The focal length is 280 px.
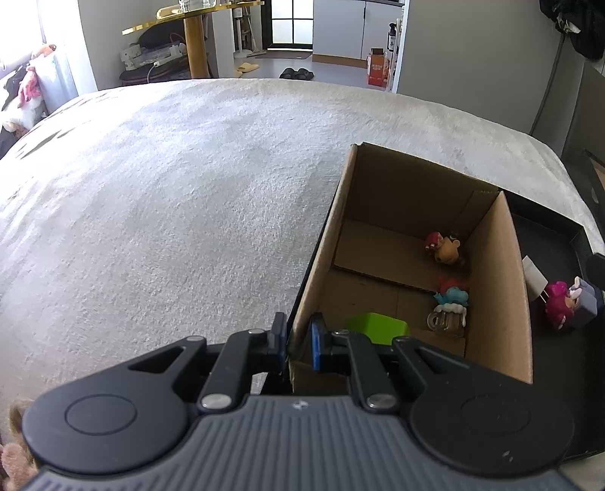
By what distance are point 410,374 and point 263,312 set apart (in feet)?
0.565

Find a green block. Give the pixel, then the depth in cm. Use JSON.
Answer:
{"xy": [378, 329], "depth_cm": 15.9}

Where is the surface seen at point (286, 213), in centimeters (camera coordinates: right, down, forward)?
(-1.3, -4.0, 30.4)

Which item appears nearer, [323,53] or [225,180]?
[225,180]

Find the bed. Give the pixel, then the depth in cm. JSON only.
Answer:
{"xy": [170, 189], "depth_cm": 33.8}

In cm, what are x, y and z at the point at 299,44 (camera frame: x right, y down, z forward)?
(0.6, -222.1, 244.2)

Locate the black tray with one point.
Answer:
[548, 234]

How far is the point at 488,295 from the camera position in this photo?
179 mm

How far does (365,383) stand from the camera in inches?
2.58

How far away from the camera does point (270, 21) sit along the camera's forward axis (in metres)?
2.278

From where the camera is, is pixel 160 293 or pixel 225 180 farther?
pixel 225 180

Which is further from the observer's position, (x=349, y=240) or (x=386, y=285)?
(x=349, y=240)

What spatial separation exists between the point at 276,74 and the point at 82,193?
2.052 meters

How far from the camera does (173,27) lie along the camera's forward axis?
108.0 cm

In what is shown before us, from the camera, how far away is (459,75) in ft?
3.499

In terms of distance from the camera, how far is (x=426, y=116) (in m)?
0.510

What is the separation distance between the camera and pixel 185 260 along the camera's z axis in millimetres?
267

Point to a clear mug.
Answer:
(448, 321)

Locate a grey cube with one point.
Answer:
(588, 306)

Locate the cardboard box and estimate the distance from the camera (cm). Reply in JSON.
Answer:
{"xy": [507, 287], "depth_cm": 15.5}

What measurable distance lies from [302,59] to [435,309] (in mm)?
2797

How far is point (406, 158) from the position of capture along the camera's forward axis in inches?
8.16

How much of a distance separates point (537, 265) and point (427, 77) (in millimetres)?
1339
